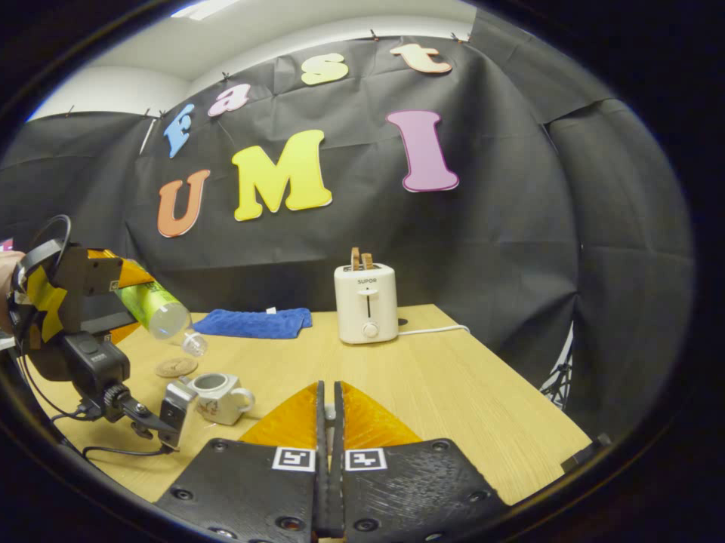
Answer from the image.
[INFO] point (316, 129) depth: 71.4 centimetres.
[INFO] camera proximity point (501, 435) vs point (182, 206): Point (501, 435).
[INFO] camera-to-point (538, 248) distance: 60.7 centimetres.
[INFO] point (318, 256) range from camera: 74.1 centimetres.
